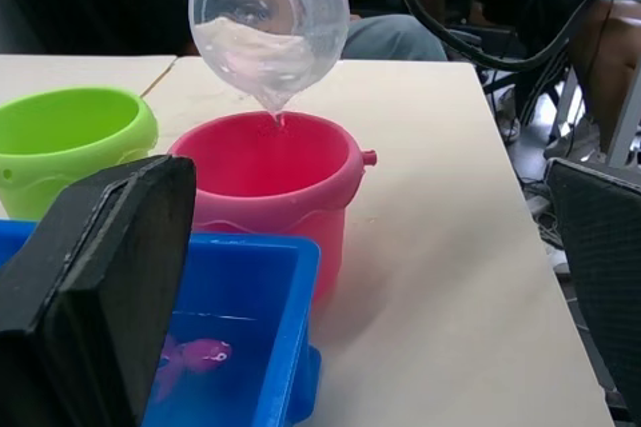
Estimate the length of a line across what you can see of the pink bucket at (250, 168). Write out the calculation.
Actual size ≈ 10.9 cm
Endpoints: (187, 133), (344, 221)
Size in the image = √((344 − 187)² + (221 − 133)²) = 180 px
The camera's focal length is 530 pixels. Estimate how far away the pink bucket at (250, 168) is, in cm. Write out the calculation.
Distance from the camera = focal length × actual size ÷ size in the image = 530 × 10.9 ÷ 180 = 32.1 cm
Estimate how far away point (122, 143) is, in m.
0.315
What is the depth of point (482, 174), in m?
0.443
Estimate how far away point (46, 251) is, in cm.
6.1
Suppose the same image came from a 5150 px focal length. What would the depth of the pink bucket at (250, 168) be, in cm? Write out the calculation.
Distance from the camera = focal length × actual size ÷ size in the image = 5150 × 10.9 ÷ 180 = 311.9 cm
